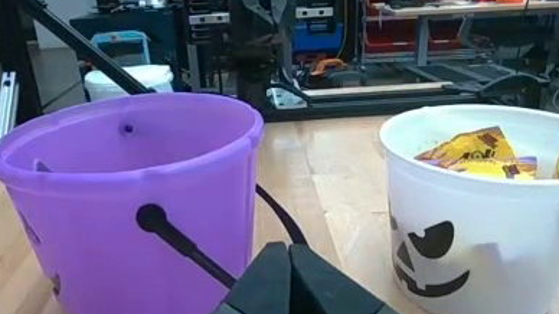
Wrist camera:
Q1. Depth reading at pixel (309, 215)?
A1. 18.5 in.

Q2. What is the depth value of pixel (33, 258)?
A2. 16.0 in.

Q3. Does pixel (398, 143) or pixel (18, 7) sit farther from the camera?
A3. Pixel (18, 7).

